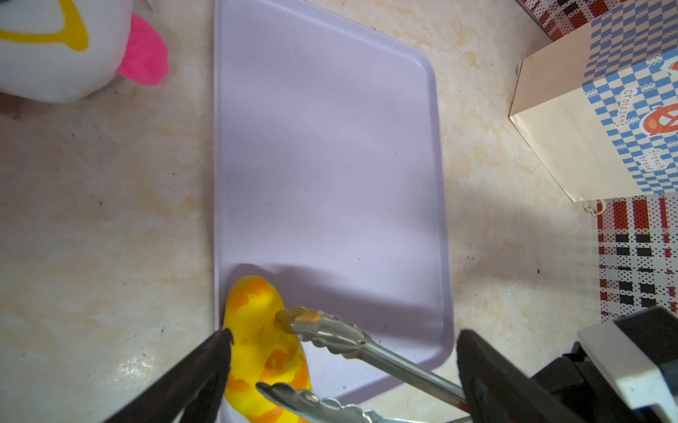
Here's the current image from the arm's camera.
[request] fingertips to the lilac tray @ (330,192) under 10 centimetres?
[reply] nope
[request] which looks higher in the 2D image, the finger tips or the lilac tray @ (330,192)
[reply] the lilac tray @ (330,192)
